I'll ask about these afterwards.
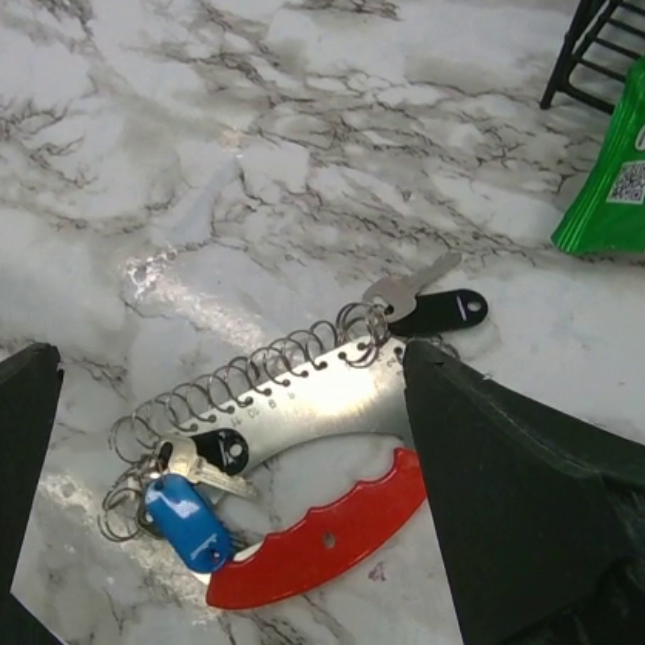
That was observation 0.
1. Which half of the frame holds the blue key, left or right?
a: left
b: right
a
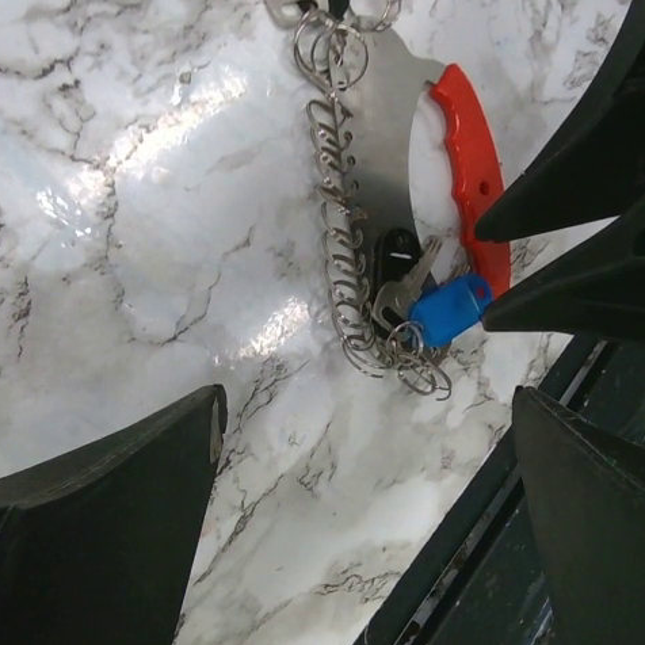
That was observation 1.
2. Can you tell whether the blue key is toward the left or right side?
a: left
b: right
b
